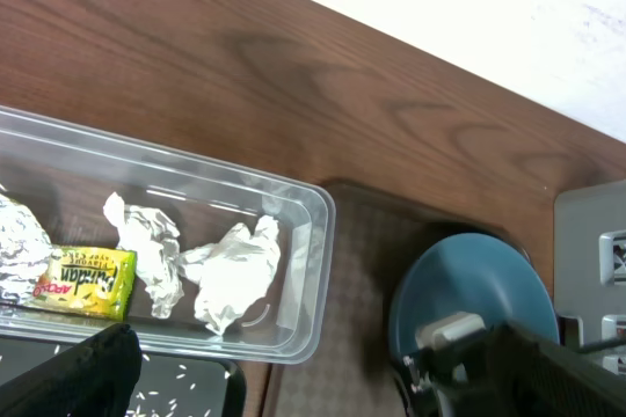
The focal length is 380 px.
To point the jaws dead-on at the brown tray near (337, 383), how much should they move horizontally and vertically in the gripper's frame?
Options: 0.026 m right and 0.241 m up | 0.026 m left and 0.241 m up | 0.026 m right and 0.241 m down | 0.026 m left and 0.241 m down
0.026 m right and 0.241 m down
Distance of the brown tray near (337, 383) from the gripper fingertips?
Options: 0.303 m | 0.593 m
0.303 m
